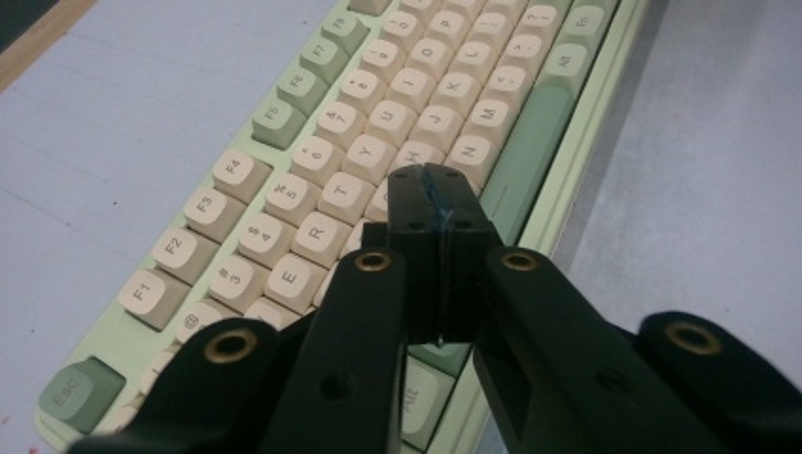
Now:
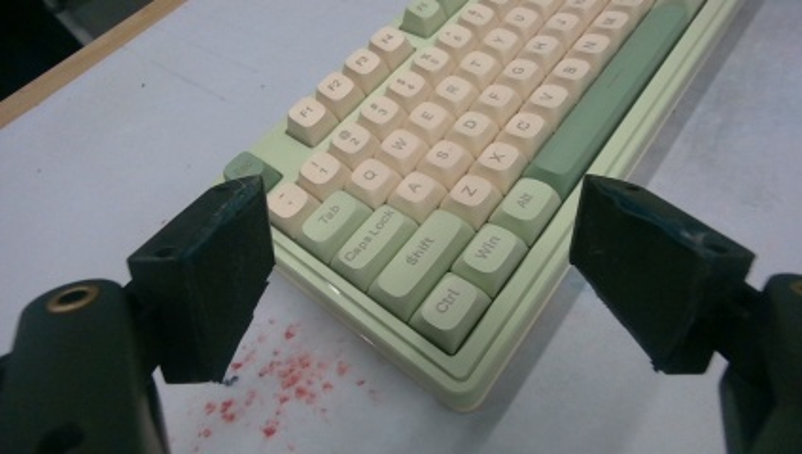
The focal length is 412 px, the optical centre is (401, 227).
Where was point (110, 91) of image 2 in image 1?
out of view
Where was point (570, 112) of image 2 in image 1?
hidden
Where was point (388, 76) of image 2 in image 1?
[243, 213]
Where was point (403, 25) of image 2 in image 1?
[255, 134]
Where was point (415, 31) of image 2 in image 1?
[268, 141]
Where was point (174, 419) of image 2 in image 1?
out of view
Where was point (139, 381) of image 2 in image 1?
on the gripper
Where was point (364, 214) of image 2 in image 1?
hidden
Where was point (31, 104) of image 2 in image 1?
out of view
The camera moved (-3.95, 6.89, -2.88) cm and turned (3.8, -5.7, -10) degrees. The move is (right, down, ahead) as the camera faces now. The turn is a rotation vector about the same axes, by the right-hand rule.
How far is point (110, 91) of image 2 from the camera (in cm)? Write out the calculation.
Same point in image 1: out of view, so can't triangulate
Estimated depth ≈ 30.5 cm
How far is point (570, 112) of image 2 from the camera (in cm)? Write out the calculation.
Same point in image 1: hidden, so can't triangulate
Estimated depth ≈ 17.0 cm
